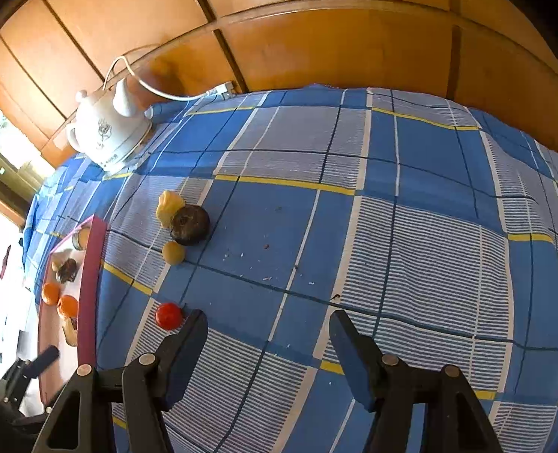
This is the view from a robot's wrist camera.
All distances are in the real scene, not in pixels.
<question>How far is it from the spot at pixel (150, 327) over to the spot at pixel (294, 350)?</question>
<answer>Around 5.7 inches.</answer>
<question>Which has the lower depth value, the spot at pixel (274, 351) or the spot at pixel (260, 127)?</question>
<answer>The spot at pixel (274, 351).</answer>
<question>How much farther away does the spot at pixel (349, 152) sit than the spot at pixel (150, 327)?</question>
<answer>Around 2.1 inches.</answer>
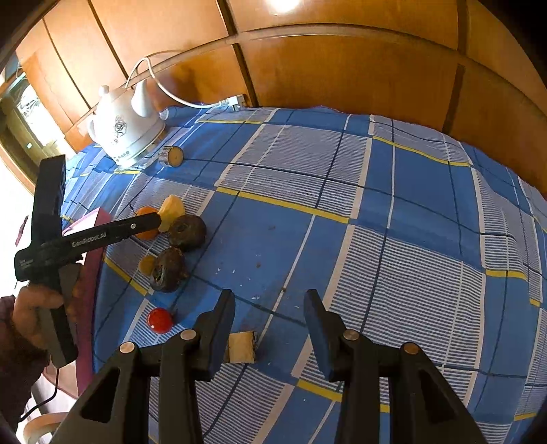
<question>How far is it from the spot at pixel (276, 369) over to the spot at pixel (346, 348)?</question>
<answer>Around 4.0 inches.</answer>
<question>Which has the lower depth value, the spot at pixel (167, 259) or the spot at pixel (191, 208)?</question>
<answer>The spot at pixel (167, 259).</answer>
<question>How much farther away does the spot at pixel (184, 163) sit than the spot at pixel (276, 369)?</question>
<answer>Around 6.1 inches.</answer>
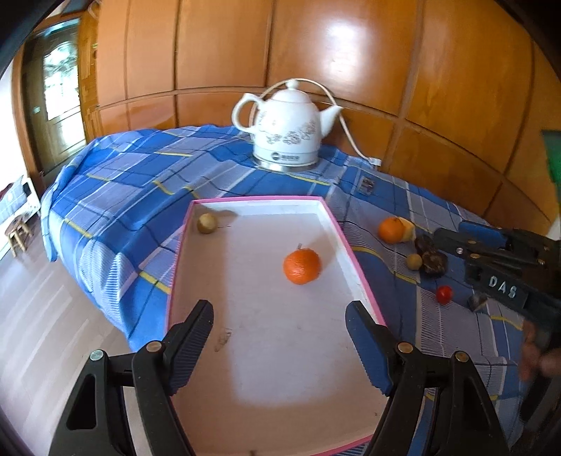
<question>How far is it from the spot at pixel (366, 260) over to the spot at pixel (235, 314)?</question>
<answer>Around 6.4 inches.</answer>
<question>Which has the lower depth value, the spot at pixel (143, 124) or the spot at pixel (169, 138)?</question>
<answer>The spot at pixel (169, 138).</answer>
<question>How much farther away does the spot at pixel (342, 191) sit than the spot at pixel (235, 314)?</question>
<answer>Around 7.1 inches.</answer>
